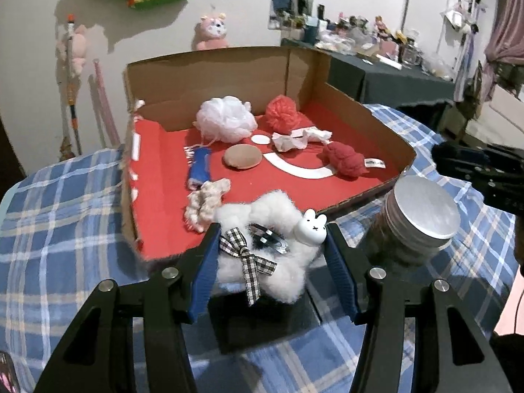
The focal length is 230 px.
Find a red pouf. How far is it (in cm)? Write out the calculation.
Pixel: (281, 114)
Opposite edges: (271, 100), (294, 129)
Span in the image = √((294 − 271)² + (129 − 100)²) = 37 px
Actual span ≈ 6.6 cm
Depth = focal length × actual span ÷ span in the image = 230 × 6.6 ÷ 37 = 41.0 cm
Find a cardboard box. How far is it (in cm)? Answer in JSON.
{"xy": [171, 86], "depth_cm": 32.2}
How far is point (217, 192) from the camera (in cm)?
23.4
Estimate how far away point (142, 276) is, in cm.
18.1
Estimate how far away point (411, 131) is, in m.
0.47
